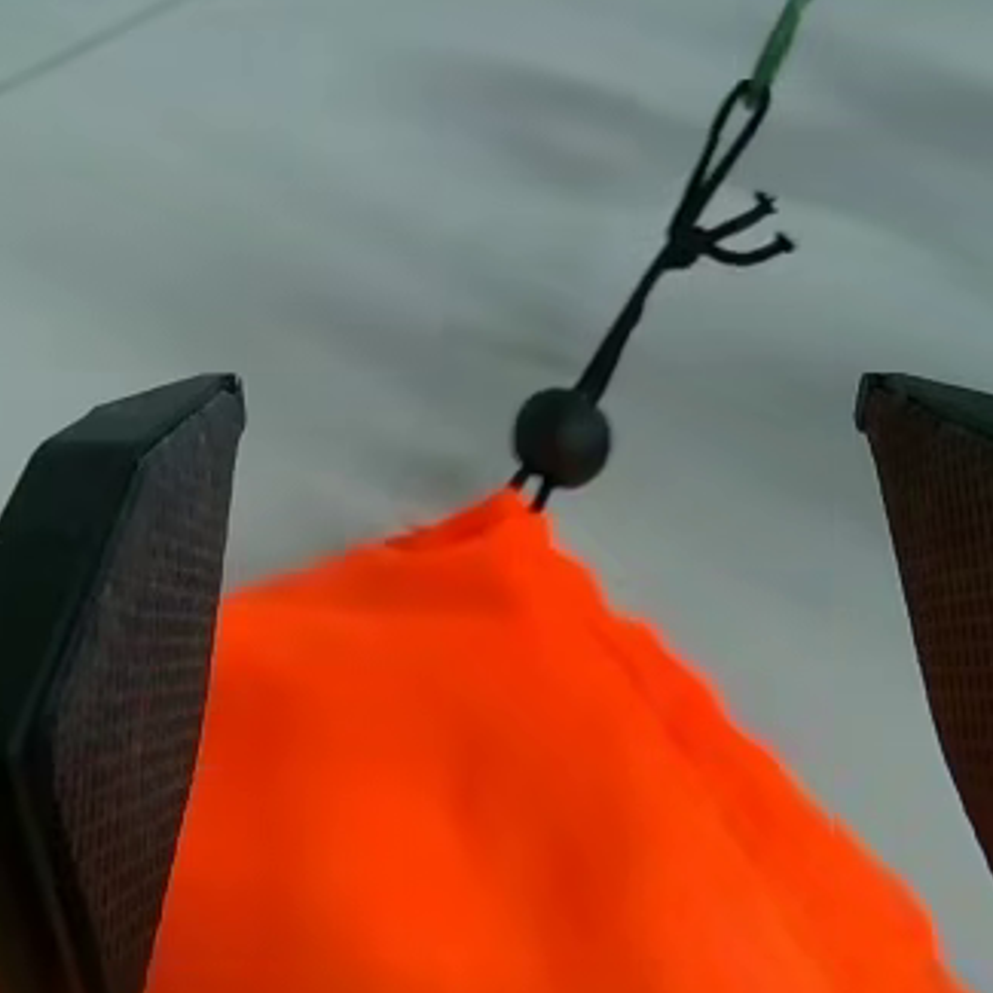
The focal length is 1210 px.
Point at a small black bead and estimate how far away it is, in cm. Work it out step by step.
Pixel: (560, 438)
Opposite edges: (562, 389), (562, 487)
Size in the image = 487 - 389 = 98 px
Actual size ≈ 1.5 cm
Depth = focal length · actual size / size in the image = 1210 · 1.5 / 98 = 18.5 cm
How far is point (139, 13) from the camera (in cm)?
33.6
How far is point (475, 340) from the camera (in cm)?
25.1
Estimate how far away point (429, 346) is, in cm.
24.7
